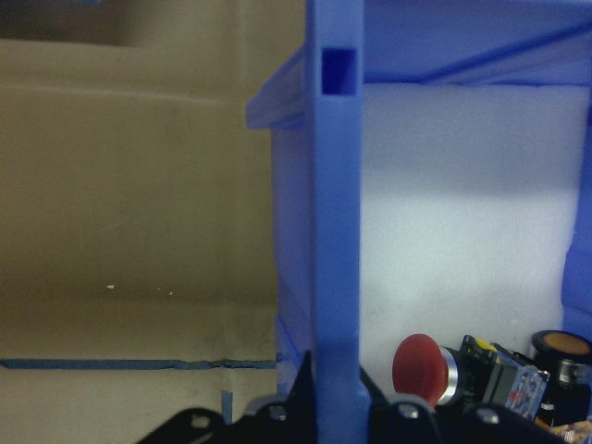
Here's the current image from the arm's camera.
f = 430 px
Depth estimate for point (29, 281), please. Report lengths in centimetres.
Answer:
35.8 centimeters
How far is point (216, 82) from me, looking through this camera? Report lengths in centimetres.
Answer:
34.2 centimeters
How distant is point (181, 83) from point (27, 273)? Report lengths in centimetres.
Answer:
20.4 centimeters
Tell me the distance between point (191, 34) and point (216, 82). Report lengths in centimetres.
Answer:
4.0 centimeters
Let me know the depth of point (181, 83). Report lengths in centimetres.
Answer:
33.9 centimeters
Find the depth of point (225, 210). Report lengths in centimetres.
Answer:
36.5 centimeters
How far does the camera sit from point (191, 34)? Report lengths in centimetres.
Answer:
33.2 centimeters
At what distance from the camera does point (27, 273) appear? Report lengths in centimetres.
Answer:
35.6 centimeters
